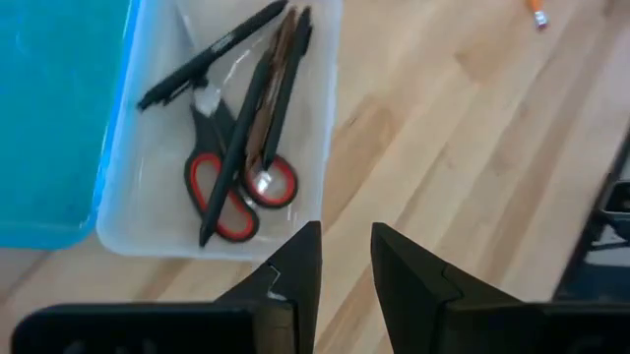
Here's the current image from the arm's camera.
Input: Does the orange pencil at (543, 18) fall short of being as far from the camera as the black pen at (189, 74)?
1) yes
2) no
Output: 2) no
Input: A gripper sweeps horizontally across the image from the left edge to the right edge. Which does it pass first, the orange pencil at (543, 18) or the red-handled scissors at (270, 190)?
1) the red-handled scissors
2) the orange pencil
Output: 1) the red-handled scissors
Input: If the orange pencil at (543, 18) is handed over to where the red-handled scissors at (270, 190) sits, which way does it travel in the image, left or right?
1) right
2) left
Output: 2) left
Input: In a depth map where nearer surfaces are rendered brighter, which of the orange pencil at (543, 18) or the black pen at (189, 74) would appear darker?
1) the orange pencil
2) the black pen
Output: 1) the orange pencil
